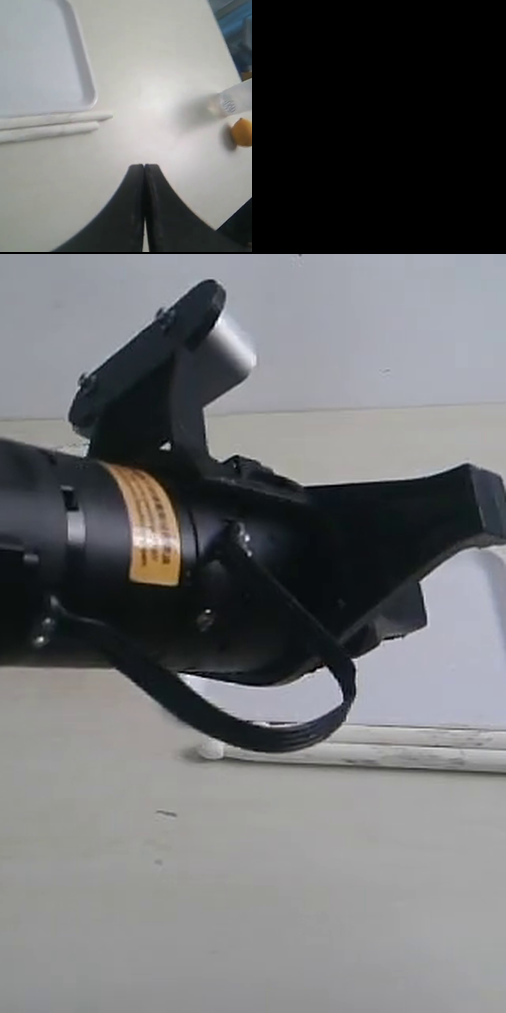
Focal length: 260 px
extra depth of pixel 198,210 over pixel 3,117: 6.4 inches
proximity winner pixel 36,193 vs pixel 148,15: pixel 36,193
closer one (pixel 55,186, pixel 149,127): pixel 55,186
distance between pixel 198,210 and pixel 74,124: 10.8 inches
